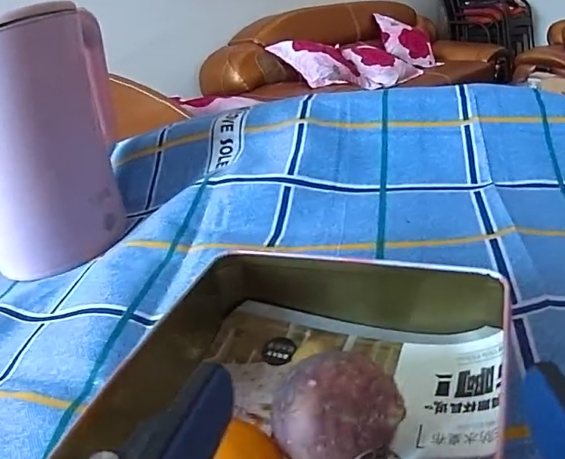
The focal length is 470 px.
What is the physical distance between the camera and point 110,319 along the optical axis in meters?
0.28

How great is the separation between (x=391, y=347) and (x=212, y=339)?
0.319ft

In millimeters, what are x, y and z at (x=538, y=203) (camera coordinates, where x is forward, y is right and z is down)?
(320, 197, -22)

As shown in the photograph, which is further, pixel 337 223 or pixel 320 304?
pixel 337 223

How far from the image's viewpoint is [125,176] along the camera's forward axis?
47.6 cm

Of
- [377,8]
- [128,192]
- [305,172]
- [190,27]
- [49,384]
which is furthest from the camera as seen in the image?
[377,8]

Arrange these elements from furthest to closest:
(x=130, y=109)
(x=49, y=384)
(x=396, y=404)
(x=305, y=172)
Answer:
(x=130, y=109), (x=305, y=172), (x=49, y=384), (x=396, y=404)

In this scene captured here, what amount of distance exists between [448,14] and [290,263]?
13.543 ft

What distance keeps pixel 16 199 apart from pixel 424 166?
1.141 ft

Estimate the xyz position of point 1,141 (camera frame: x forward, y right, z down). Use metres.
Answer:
(0.312, -0.225, -0.069)

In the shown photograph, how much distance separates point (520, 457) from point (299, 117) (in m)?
0.36

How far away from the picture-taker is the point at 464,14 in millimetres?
3454

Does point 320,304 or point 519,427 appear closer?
point 519,427

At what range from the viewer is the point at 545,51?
287.0cm

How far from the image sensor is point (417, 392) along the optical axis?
0.20 metres

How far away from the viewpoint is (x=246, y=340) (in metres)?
0.25

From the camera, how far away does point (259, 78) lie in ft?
7.67

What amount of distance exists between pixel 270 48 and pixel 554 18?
2.77 meters

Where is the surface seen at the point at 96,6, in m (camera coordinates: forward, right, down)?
(2.009, -0.984, -1.102)

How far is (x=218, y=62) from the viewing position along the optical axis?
95.92 inches

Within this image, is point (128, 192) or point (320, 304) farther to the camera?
point (128, 192)

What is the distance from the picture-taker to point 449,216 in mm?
331

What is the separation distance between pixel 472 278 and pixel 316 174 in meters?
0.21
